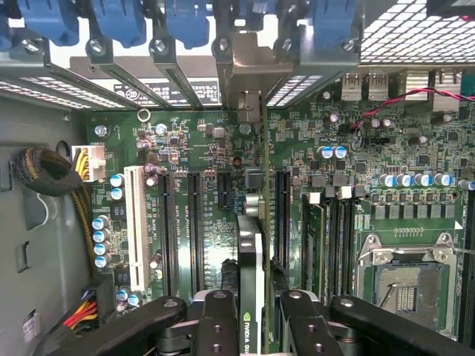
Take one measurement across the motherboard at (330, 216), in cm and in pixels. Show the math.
Actual span ≈ 26.9 cm
Edge pixels: (95, 232), (467, 207)
Span in pixels = √((467 - 95)² + (232 - 207)²) = 373 px
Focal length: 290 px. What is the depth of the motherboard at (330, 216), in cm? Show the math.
Distance from the camera = focal length × actual span / span in pixels = 290 × 26.9 / 373 = 20.9 cm
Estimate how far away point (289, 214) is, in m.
0.204
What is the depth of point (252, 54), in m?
0.097
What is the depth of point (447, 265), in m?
0.217
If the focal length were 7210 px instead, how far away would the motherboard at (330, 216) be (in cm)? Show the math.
Distance from the camera = focal length × actual span / span in pixels = 7210 × 26.9 / 373 = 520.0 cm
